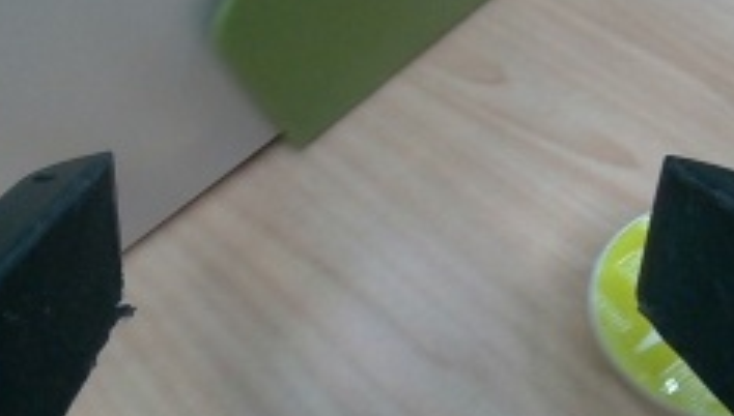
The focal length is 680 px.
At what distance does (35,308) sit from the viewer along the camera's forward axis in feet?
0.227

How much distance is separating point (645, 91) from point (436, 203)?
93 millimetres

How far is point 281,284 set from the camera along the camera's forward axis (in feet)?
0.601

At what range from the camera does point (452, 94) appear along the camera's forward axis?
0.229 metres

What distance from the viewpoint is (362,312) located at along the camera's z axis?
0.595 ft

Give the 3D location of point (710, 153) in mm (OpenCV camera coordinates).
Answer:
(111, -18, 227)

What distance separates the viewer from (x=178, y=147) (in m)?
0.167

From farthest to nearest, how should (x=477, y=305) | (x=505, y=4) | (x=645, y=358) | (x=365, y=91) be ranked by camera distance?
(x=505, y=4)
(x=365, y=91)
(x=477, y=305)
(x=645, y=358)

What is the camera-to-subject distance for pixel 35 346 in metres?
0.070

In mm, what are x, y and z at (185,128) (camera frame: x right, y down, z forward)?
(-45, -20, 164)

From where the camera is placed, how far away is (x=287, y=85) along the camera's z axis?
17.8 cm

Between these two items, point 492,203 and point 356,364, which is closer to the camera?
point 356,364

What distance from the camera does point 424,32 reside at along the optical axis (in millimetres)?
228

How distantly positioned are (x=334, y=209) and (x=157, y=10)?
8.6 cm

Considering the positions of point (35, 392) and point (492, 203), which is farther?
point (492, 203)

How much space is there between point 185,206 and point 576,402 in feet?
0.381

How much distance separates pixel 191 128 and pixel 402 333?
76 mm
